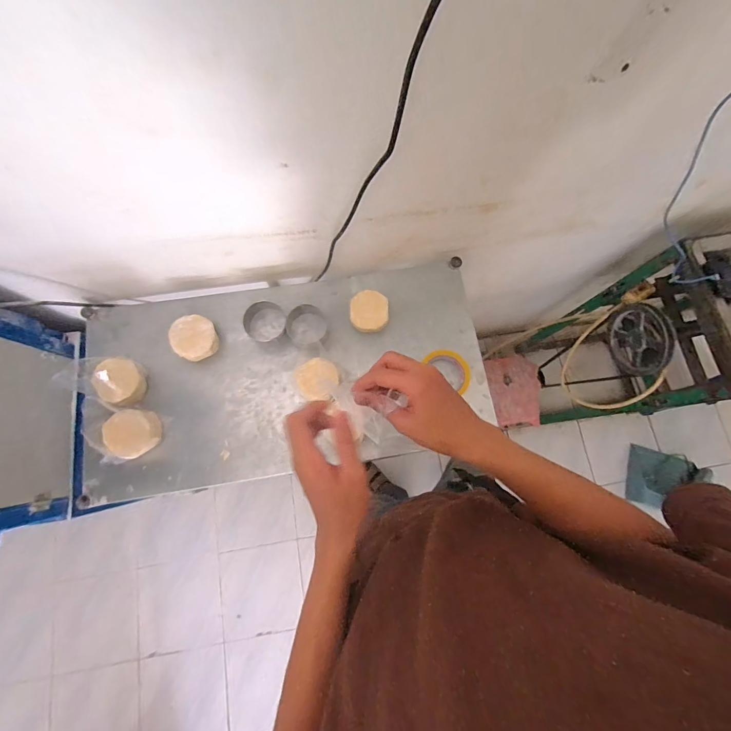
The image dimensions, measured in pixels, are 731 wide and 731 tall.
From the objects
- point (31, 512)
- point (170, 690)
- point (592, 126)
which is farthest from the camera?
point (170, 690)

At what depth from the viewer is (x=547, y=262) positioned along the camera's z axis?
44.79 inches

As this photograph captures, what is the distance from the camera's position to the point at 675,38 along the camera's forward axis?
0.376 metres

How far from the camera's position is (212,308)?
2.349ft

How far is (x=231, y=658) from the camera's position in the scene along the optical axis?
1274 millimetres

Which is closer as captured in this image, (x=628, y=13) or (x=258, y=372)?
(x=628, y=13)

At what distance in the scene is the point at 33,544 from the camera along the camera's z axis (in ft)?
4.764

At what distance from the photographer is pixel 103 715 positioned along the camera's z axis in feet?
4.241

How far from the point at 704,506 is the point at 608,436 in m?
1.403

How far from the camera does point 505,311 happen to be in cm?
140.2

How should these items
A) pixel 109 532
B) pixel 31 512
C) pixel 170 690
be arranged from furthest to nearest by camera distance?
pixel 109 532 → pixel 170 690 → pixel 31 512

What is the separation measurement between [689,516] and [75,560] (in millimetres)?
1977

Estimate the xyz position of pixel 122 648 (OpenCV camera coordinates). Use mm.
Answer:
(-918, 1067, 1323)

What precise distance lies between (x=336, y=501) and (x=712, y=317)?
0.815 meters

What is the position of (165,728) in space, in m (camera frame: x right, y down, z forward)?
(-0.704, 1.274, 1.231)

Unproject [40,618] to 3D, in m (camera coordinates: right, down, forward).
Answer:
(-1.309, 1.019, 1.413)

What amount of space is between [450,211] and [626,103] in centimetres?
25.6

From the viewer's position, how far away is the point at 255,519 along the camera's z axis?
1439 millimetres

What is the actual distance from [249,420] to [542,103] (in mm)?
673

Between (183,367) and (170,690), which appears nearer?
(183,367)

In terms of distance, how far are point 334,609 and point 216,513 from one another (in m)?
1.263

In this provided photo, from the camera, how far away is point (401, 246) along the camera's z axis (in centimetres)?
69.4

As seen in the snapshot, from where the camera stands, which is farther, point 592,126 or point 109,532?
point 109,532
